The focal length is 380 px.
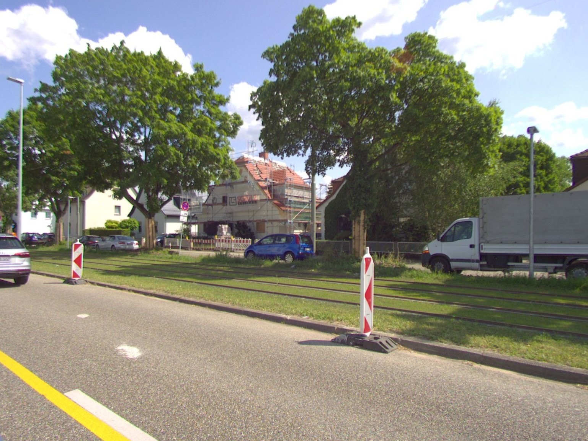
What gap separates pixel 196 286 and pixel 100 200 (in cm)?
5739

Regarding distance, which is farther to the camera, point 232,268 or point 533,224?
point 232,268

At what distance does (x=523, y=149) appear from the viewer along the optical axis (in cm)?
3946

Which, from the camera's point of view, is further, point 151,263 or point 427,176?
point 427,176

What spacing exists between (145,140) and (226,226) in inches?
606

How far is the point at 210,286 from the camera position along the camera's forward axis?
35.6 ft

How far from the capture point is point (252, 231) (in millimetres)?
39374

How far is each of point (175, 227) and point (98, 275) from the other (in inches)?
1518

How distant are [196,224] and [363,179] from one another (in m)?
30.5

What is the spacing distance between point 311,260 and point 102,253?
58.1ft

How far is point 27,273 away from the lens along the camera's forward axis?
8629 mm

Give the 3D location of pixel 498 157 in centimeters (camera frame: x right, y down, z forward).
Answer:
(752, -226, 1465)

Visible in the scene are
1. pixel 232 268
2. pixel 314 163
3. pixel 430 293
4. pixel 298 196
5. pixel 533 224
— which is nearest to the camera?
pixel 430 293

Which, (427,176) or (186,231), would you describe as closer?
(427,176)

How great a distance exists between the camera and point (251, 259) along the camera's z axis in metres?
18.4

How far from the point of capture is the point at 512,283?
37.9 feet

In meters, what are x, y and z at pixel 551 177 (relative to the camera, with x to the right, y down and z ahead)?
(24.96, -4.03, 38.97)

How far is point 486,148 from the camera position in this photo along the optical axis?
45.9ft

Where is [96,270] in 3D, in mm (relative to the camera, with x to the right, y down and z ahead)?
(-8250, 2021, 15455)

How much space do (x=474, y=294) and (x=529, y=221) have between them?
4.56 metres

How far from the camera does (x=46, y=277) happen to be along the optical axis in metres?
9.13

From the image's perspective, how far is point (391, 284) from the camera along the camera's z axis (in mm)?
11722

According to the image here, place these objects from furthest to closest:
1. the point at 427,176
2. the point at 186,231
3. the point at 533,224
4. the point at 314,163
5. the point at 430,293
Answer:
the point at 186,231 → the point at 427,176 → the point at 314,163 → the point at 533,224 → the point at 430,293
